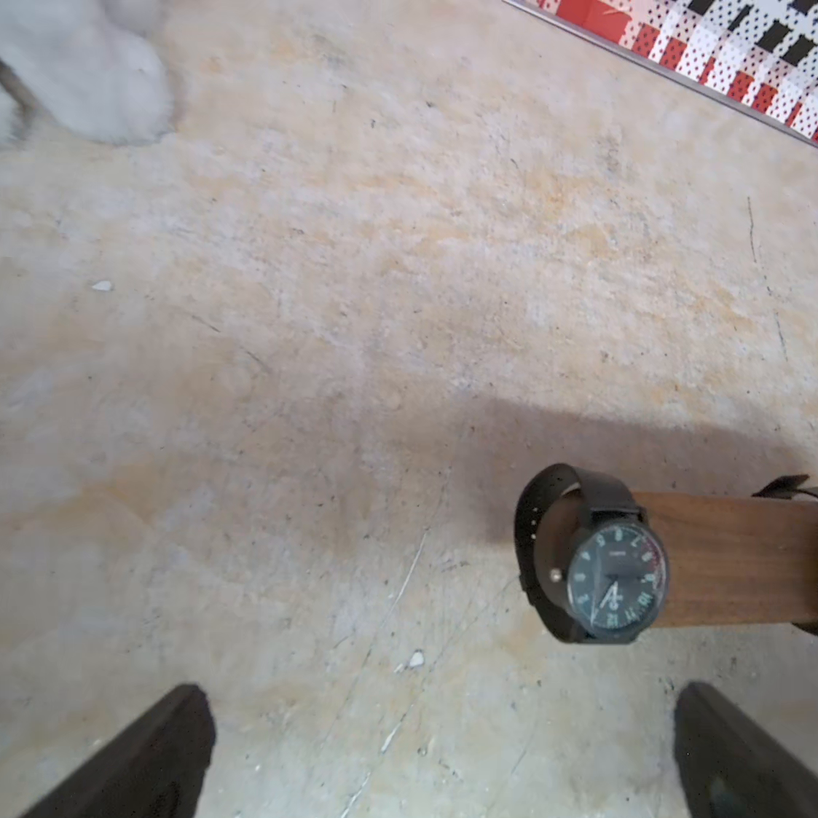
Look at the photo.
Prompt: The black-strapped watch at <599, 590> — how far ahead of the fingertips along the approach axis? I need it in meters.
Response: The black-strapped watch at <599, 590>: 0.067 m.

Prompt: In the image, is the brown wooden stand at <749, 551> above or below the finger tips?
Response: In the image, the brown wooden stand at <749, 551> is above the finger tips.

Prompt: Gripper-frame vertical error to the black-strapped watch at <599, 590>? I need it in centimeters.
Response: Go 3.5 cm down.

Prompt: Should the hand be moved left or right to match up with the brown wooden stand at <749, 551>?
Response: Right, I think.

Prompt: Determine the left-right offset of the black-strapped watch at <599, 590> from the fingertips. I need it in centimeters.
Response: Looks like 5.6 cm to the right.

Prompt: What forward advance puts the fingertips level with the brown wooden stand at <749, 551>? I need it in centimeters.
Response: 9.4 cm or so.

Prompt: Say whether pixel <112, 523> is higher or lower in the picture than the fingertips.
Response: In the picture, pixel <112, 523> appears higher than the fingertips.

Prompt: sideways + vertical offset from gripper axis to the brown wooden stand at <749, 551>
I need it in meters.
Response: Move the gripper 0.125 m to the right and 0.041 m down.

